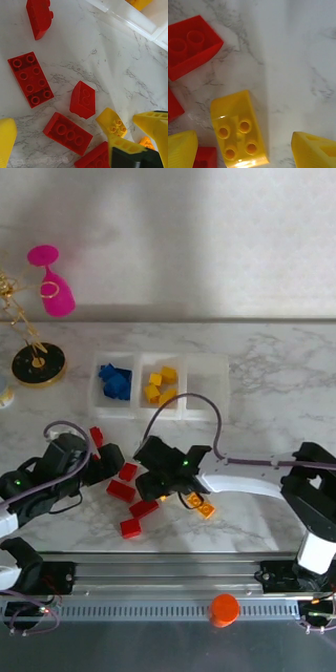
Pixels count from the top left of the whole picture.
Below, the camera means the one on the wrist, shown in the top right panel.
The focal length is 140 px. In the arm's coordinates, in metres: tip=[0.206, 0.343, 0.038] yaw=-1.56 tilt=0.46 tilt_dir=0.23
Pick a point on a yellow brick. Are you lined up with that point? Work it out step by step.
Yellow brick: at (237, 129)
Spot straight below the gripper: (245, 135)
Gap right in the image ≈ -0.006 m
Gap up in the image ≈ 0.004 m
Image right, in the arm's axes = (cos(yaw), sin(yaw)) = (cos(-1.56), sin(-1.56)) = (0.011, -1.000)
Image up, in the arm's axes = (-sin(yaw), cos(yaw)) = (1.000, 0.011)
Move = gap right × image right + gap up × image up = -0.006 × (0.011, -1.000) + 0.004 × (1.000, 0.011) = (0.004, 0.006) m
Goal = tip + move = (0.206, 0.343) + (0.004, 0.006) = (0.210, 0.349) m
Length of the move = √(0.004² + 0.006²) = 0.007 m
Lined up (within 0.02 m)? 0.007 < 0.02, so yes
